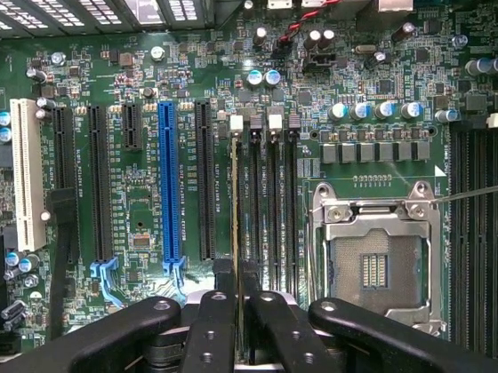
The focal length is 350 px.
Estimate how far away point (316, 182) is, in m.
0.204
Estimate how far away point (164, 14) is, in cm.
18.1
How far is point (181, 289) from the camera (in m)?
0.209
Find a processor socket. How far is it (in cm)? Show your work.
Pixel: (373, 257)
Edge pixels: (323, 261), (440, 256)
Span in pixels = √((440 − 323)² + (261 − 256)²) = 117 px
Actual span ≈ 6.8 cm
Depth = focal length × actual span / span in pixels = 350 × 6.8 / 117 = 20.3 cm
